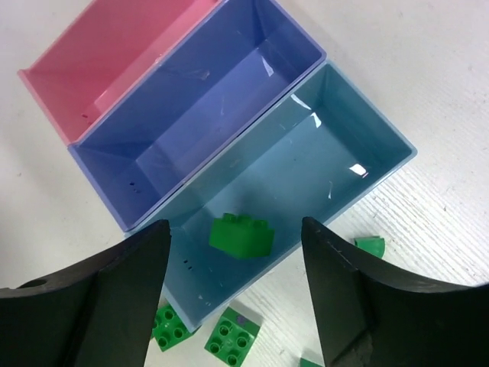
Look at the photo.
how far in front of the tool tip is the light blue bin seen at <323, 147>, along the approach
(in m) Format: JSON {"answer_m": 0.095}
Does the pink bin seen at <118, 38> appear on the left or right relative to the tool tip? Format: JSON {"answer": "left"}
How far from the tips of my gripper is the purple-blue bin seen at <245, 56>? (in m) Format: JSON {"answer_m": 0.166}
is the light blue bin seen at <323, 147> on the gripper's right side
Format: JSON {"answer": true}
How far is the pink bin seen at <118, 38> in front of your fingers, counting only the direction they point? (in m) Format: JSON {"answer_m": 0.172}
